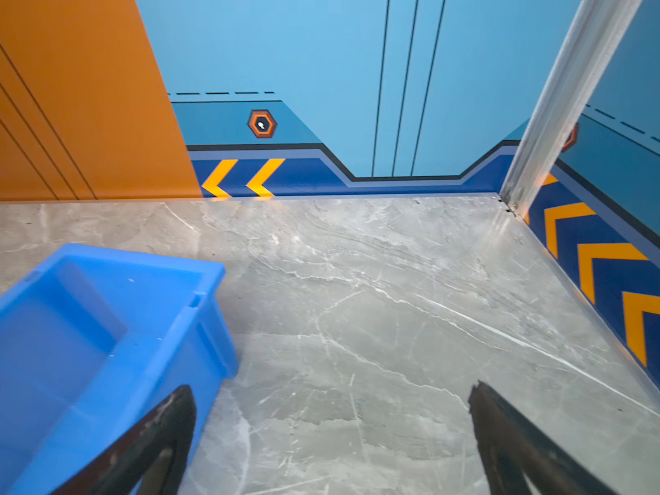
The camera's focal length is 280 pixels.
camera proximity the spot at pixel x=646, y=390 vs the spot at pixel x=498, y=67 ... The spot at pixel x=646, y=390.
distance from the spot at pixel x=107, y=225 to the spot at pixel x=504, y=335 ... 58.1 cm.
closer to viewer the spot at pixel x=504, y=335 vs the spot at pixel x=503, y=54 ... The spot at pixel x=504, y=335.
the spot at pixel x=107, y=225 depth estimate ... 44.9 cm.
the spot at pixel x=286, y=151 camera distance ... 47.9 cm.
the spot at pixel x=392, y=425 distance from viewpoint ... 25.0 cm.
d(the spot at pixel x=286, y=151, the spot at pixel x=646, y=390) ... 51.9 cm.
